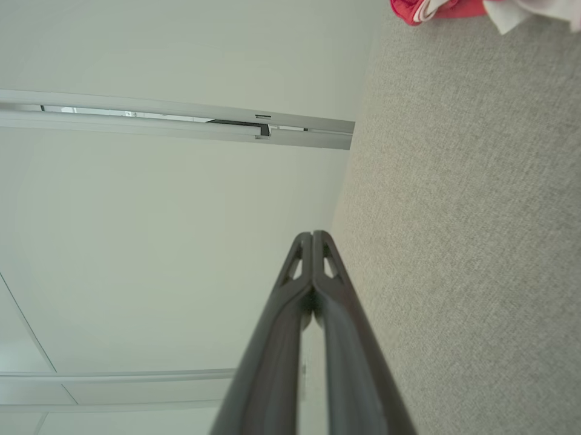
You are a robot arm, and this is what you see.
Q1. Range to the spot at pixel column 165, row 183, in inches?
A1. 30.1 in

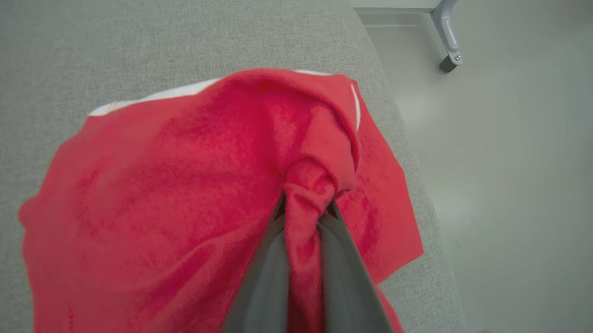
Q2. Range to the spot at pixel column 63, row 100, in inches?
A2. 6.6 in

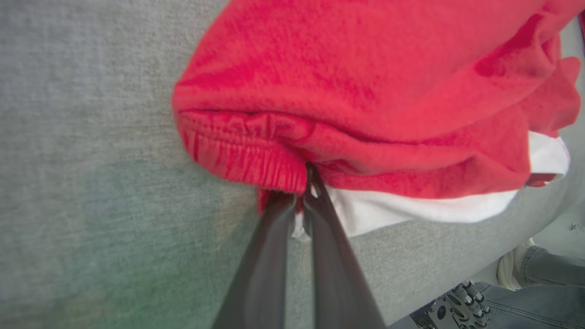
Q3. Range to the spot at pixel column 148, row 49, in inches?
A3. 2.8 in

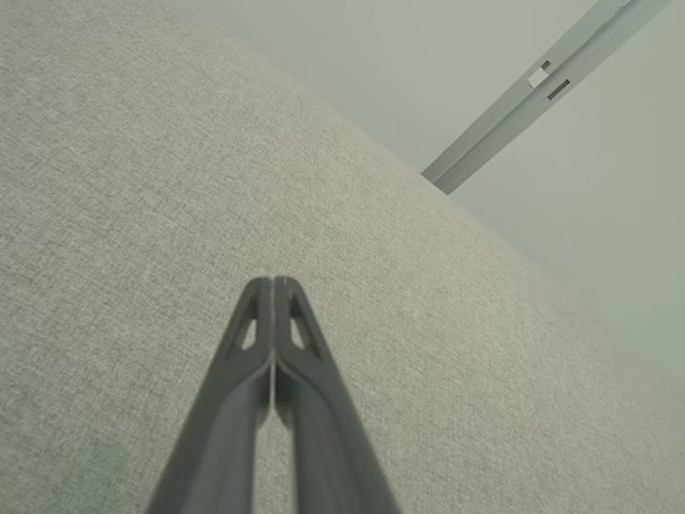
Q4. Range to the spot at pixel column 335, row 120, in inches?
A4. 16.6 in

